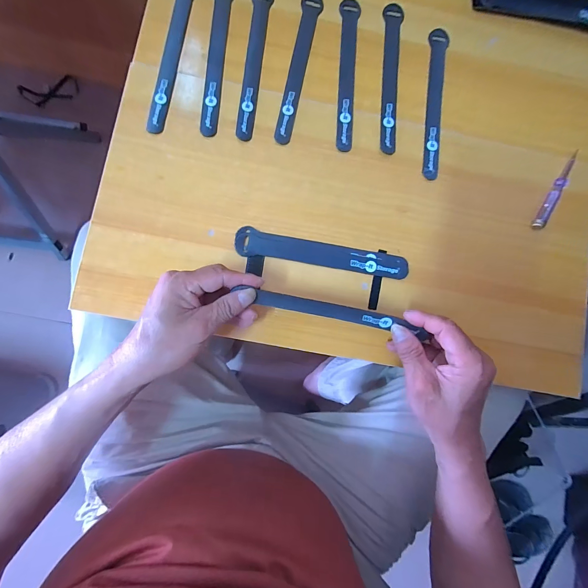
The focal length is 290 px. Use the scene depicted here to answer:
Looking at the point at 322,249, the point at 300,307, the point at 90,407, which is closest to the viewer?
the point at 90,407

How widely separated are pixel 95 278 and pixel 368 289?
1.004 feet

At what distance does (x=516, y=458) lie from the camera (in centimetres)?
73.8

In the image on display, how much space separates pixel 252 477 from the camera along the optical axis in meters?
0.326

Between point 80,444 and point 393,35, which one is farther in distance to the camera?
point 393,35

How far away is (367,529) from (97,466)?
0.350m

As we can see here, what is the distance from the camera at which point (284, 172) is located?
13.79 inches

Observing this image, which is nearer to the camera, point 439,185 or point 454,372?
point 454,372

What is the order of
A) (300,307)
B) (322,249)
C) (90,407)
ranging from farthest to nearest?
(322,249), (300,307), (90,407)

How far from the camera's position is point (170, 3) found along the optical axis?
0.354 metres

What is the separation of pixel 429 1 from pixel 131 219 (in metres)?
0.461

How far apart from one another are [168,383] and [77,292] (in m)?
0.151

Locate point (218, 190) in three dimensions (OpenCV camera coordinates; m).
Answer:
(-0.088, -0.121, 0.343)

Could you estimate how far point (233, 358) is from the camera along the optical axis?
31.75 inches

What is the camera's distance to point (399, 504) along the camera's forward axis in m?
0.385

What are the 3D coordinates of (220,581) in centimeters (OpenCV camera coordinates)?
(-5.5, 21.8, 22.2)

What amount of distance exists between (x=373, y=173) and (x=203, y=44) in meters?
0.259

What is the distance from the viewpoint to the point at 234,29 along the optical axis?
35.7 cm

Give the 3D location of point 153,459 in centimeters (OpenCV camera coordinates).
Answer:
(-17.4, 20.6, 36.4)

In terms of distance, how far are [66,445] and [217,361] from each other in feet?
0.720

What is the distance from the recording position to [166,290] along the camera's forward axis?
0.245 m

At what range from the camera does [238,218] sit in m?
0.340
